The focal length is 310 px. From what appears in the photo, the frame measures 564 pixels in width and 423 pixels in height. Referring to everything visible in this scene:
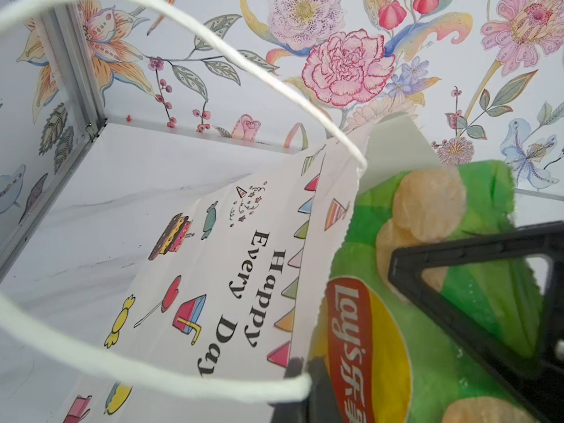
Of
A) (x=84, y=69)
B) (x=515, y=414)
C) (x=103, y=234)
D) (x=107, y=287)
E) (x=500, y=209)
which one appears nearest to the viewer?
(x=515, y=414)

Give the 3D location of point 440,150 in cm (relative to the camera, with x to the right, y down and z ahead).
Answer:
(34.9, -12.6, 64.6)

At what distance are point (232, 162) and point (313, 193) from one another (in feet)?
1.434

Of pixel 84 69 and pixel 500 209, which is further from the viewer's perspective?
pixel 84 69

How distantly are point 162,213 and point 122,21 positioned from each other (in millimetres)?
288

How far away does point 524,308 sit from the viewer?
0.368ft

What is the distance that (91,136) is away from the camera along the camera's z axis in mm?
602

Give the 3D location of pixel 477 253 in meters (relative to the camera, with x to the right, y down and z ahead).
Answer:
(0.079, 0.016, 0.119)

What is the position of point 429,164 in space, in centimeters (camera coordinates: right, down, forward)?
(8.4, -2.5, 16.7)

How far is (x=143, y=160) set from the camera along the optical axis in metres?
0.533

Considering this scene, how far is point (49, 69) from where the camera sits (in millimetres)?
498

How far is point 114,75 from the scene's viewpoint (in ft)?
1.828

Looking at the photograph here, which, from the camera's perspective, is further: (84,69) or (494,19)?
(84,69)

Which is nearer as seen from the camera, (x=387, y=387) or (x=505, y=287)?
(x=505, y=287)

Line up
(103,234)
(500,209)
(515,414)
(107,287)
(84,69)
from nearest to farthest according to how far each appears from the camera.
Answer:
(515,414)
(500,209)
(107,287)
(103,234)
(84,69)

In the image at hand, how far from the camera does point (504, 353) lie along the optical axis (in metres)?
0.107

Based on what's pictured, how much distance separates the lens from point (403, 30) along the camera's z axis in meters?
0.486

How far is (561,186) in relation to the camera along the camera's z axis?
0.709 m

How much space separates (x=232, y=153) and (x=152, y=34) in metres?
0.216

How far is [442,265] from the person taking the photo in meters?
0.130

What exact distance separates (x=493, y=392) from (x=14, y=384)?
41.1cm
